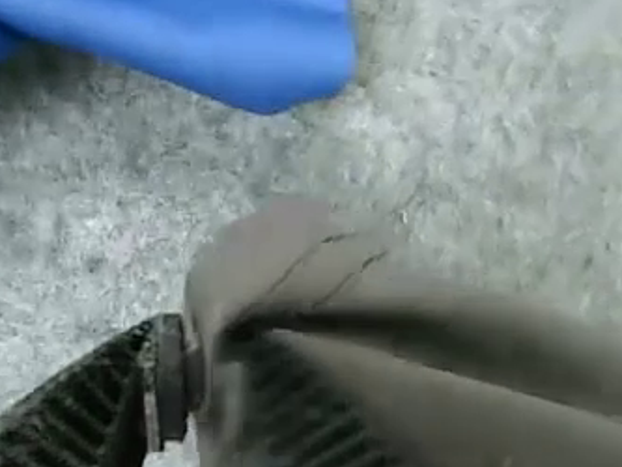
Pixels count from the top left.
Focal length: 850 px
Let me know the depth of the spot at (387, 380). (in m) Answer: 0.157 m
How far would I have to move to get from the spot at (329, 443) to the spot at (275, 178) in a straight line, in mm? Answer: 85 mm
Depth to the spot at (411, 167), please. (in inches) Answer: 7.2 in
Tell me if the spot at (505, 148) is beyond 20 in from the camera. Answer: No
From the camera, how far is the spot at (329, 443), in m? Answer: 0.102 m
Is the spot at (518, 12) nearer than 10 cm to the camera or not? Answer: No
